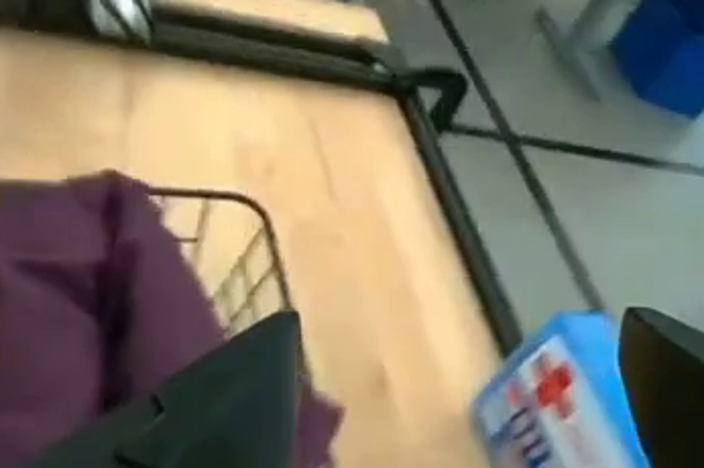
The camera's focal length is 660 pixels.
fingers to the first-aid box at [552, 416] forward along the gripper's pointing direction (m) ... 0.26
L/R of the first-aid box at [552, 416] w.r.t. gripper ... right
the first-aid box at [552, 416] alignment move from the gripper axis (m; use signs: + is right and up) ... [0.09, -0.21]
